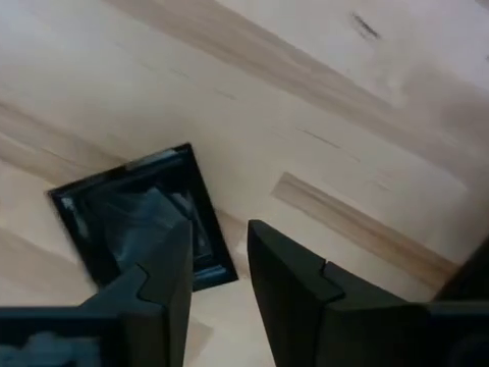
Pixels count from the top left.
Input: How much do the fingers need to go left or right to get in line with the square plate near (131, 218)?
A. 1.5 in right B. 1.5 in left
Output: B
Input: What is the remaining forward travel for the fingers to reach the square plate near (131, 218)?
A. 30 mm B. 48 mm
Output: A
